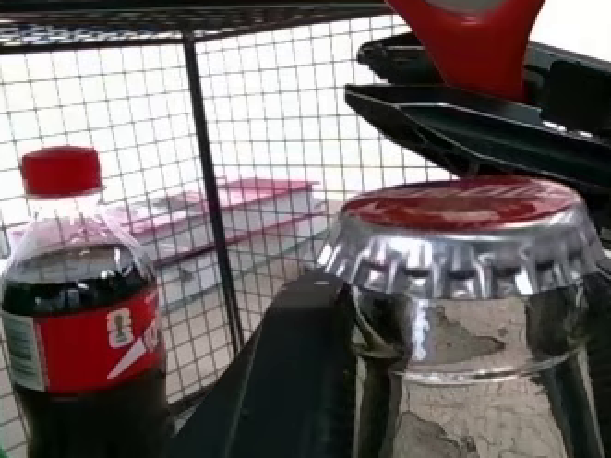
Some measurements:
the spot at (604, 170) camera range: 155 mm
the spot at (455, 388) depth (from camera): 75 mm
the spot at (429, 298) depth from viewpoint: 74 mm
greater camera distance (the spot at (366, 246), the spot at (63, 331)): The spot at (63, 331)
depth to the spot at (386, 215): 82 mm
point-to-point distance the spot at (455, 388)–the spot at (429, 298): 10 mm
